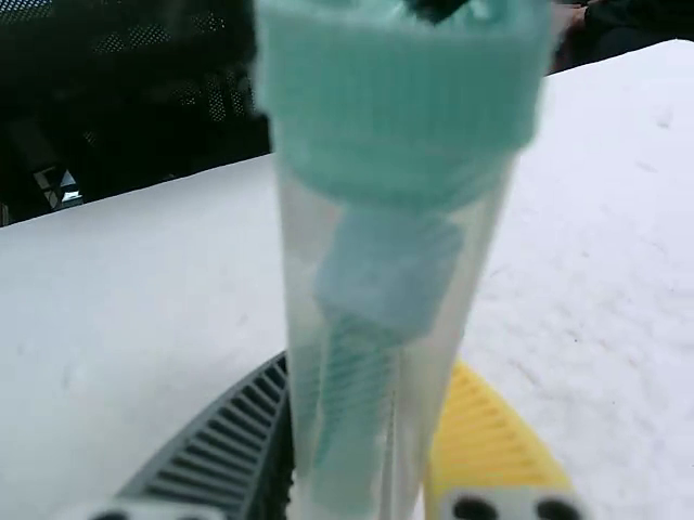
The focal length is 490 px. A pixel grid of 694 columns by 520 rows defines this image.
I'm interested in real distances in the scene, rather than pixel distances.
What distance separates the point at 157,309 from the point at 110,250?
0.095m

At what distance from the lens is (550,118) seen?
50.9cm

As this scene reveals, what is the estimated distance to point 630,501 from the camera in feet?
0.712

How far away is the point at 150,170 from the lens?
64.2 cm

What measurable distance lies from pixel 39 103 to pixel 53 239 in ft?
0.726

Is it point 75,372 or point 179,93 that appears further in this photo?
point 179,93

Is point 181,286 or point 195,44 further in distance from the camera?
point 195,44

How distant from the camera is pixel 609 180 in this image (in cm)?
41.6

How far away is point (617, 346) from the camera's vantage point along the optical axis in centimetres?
28.6

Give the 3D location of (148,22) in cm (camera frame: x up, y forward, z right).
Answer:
(25.8, 51.8, -21.3)

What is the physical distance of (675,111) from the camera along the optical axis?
49.4 centimetres

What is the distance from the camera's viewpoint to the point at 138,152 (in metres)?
0.623

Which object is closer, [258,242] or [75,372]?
[75,372]

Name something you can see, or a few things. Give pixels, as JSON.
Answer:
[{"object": "pouch", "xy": [390, 217]}]

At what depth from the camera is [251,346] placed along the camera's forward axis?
1.001ft

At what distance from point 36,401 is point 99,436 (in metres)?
0.056

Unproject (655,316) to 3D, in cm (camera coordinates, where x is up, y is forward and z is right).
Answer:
(-3.1, 30.1, 18.7)

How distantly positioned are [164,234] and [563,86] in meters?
0.464
